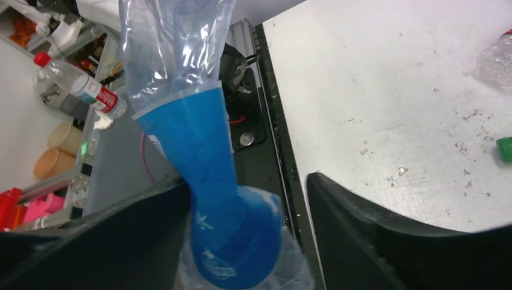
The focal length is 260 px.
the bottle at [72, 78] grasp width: 6.2 centimeters.
